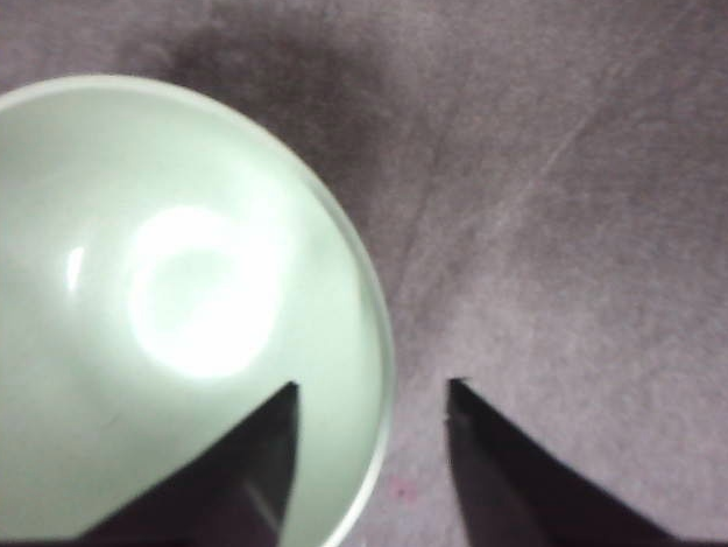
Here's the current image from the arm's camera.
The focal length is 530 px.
The surface at [84, 26] is at a depth of 6.8in.
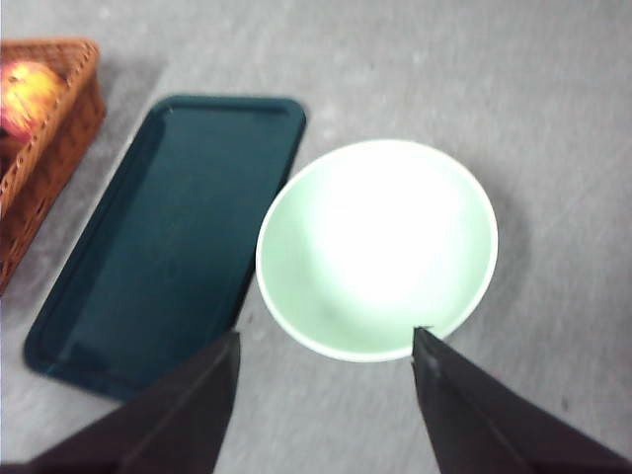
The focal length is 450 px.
The surface at [360, 43] is at a depth of 15.9in.
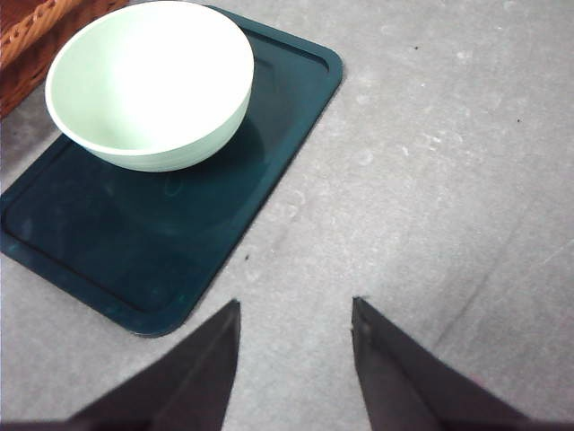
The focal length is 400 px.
The surface at [372, 230] is at a depth of 11.1in.
